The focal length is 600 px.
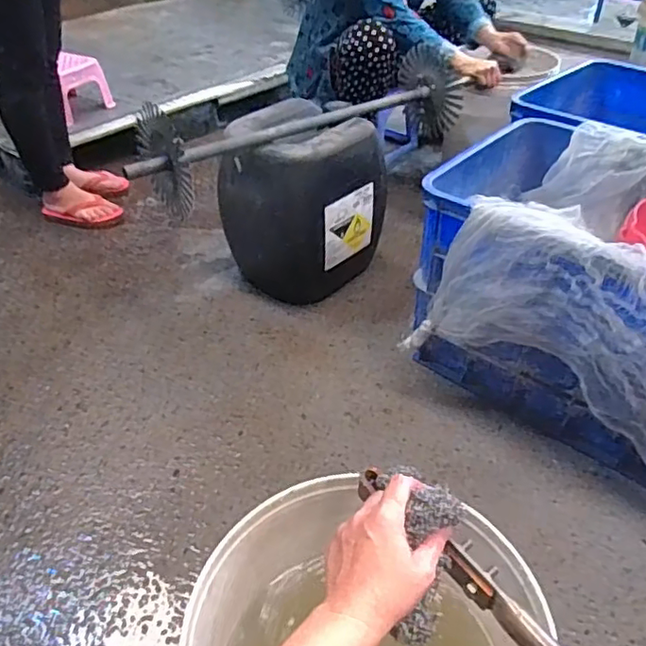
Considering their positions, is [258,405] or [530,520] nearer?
[530,520]

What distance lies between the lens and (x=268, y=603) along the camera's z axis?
2.095ft

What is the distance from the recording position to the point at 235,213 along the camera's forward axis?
1.36 meters

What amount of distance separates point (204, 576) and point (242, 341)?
0.82 m

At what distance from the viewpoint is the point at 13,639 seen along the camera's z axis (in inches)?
32.85

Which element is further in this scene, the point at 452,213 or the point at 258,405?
the point at 258,405

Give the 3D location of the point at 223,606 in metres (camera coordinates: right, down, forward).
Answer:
(-0.096, 0.273, 0.573)

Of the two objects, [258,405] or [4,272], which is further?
[4,272]

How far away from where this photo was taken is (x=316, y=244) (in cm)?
131.0

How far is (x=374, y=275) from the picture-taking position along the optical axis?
5.035 feet

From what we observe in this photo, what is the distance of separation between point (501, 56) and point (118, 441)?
1.40 m

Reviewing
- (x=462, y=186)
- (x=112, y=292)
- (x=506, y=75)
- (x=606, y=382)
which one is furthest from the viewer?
(x=506, y=75)

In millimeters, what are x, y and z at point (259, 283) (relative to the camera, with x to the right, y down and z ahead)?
(-155, -95, 1451)

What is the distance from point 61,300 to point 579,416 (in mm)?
1209

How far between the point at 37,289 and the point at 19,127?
48.8cm

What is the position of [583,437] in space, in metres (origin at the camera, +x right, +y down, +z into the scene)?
(0.469, 0.207, 1.075)

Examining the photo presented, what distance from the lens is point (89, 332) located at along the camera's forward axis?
1372 millimetres

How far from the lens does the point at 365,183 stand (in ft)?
4.37

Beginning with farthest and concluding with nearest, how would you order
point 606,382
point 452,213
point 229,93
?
point 229,93 > point 452,213 > point 606,382

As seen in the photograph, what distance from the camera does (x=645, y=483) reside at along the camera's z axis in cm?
100.3

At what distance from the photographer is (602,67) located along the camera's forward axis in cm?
155.4

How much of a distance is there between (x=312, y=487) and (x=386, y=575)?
0.18 m

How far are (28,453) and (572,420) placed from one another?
990mm
